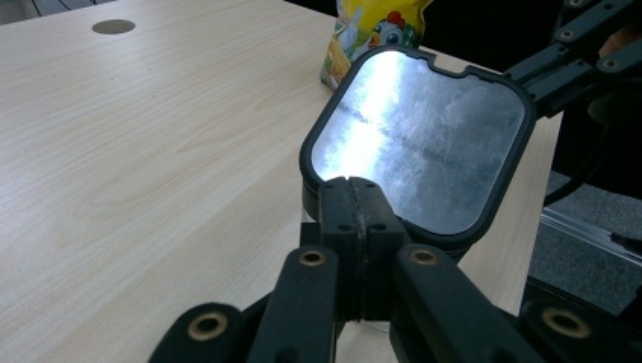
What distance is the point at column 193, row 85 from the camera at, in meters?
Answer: Estimated at 0.333 m.
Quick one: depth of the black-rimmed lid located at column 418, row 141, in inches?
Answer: Roughly 5.1 in.
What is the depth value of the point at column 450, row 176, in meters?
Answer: Maybe 0.122 m.
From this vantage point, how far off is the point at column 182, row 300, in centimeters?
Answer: Estimated at 17.9 cm.
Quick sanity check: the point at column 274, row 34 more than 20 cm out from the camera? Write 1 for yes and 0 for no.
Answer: 1
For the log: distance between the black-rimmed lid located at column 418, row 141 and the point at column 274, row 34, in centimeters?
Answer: Somewhere around 38.8 cm.
